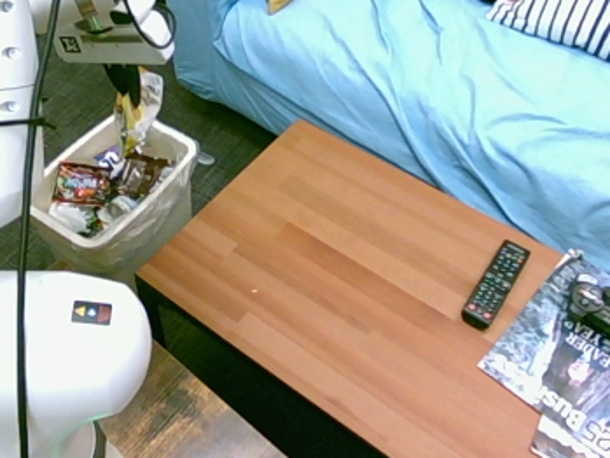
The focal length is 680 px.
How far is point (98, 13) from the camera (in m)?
0.90
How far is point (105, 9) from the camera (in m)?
0.90
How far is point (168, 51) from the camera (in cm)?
103.9
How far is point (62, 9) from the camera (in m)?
0.87
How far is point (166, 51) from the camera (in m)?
1.03
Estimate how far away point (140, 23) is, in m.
0.99
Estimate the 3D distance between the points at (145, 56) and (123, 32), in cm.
5.4
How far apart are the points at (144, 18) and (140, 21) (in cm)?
1.0
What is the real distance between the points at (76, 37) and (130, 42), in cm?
9.7
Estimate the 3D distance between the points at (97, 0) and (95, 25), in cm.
12.1
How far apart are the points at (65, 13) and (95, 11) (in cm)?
3.9
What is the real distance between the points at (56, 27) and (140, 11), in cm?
14.2
